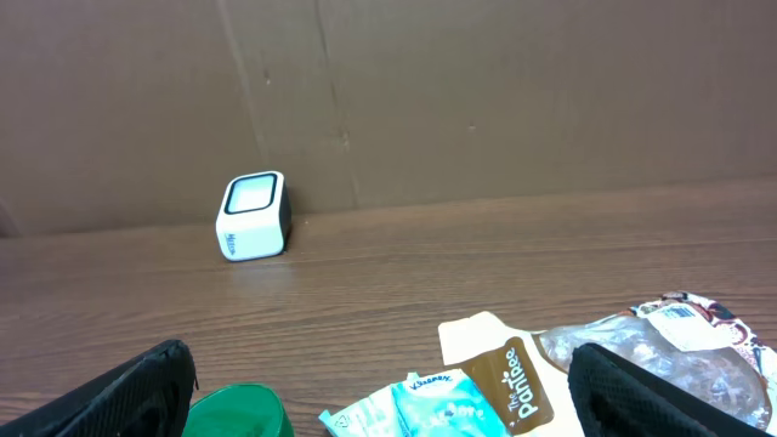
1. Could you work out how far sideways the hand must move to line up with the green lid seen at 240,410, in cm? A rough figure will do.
From here, 8 cm left.
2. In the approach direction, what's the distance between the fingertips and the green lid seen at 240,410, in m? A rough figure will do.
About 0.08 m along the axis.
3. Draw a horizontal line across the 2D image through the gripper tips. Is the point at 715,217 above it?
Yes.
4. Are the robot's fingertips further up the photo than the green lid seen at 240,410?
Yes.
